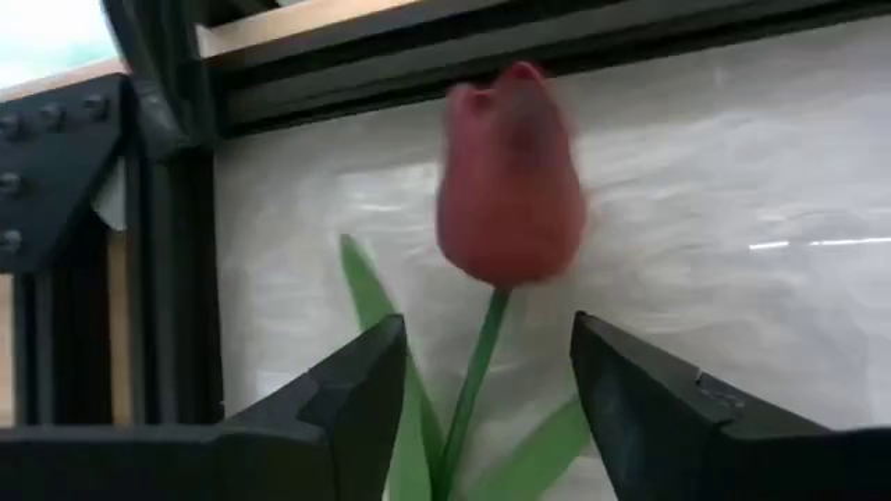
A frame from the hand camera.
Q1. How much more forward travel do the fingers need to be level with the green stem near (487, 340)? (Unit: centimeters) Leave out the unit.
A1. 1.3

